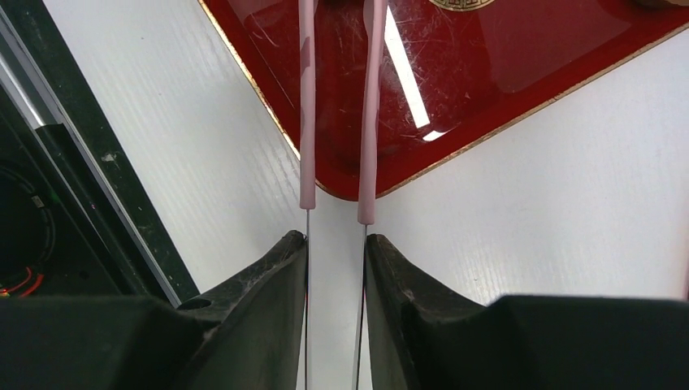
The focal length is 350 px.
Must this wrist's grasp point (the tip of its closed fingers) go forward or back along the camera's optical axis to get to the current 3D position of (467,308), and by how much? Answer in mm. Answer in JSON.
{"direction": "back", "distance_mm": 81}

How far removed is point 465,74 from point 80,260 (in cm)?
24.8

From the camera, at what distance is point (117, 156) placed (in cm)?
21.9

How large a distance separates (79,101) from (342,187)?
0.550ft

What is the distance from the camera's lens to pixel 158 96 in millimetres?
192

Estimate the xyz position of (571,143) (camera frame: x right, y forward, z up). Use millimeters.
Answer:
(124, 188, 27)

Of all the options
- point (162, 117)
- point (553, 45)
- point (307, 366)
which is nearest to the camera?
point (553, 45)

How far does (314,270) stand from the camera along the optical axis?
217 millimetres

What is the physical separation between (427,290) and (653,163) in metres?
0.188

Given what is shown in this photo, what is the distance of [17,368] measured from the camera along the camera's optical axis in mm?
30

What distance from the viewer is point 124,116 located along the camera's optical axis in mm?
196

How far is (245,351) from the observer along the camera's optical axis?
5.3 centimetres

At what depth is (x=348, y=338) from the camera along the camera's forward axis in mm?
230

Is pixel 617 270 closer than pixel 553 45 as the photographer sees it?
No

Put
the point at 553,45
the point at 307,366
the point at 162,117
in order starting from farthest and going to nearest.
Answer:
1. the point at 307,366
2. the point at 162,117
3. the point at 553,45

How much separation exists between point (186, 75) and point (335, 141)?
0.088 meters

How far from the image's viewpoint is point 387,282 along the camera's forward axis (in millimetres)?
87

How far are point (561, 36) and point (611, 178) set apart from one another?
0.273 ft

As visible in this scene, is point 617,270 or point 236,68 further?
point 617,270

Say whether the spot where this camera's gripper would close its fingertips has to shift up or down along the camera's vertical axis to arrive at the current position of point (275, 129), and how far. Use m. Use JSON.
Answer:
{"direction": "up", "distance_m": 0.054}

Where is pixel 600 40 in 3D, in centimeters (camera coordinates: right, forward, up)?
(12.8, 17.1, 7.6)

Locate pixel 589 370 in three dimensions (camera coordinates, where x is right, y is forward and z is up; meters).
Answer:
(0.021, 0.030, -0.015)

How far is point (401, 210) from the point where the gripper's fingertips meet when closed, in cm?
6.6

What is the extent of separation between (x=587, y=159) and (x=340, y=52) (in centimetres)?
14.6

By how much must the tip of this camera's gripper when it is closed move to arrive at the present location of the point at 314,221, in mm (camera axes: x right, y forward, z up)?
(-14, 59, 2)

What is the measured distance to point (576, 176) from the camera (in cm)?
19.3
